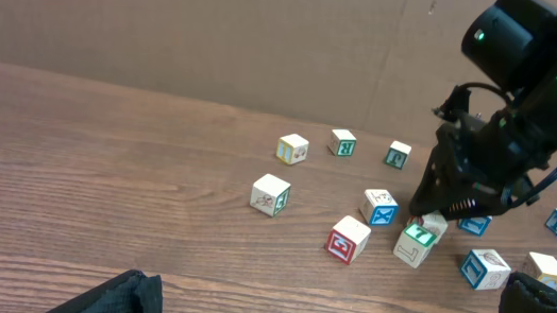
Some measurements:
If you swept your eyes up from the bottom edge of the picture, which of the green-lettered cube at 342,142 or the yellow-faced cube at 543,268 would you come to first? Answer: the yellow-faced cube
Would the claim 'the green-lettered cube at 342,142 sits to the left of the yellow-faced cube at 543,268 from the camera's view' be accurate? Answer: yes
If the photo were read like a map with north at the top, which of the pale wooden cube at 269,200 or the block at 484,268 would be further north? Answer: the pale wooden cube
To get the yellow-faced cube at 543,268 centred in the shot as soon as possible, should the camera turn left or right? Answer: right
If the camera may only move in a straight line, which of the block at 484,268 or the green-lettered cube at 342,142 is the longer trip to bump? Answer: the green-lettered cube
If the gripper slid straight sideways into the block at 484,268, which side of the block at 484,268, as the camera sees it, would take the hit, left or right? Answer: left
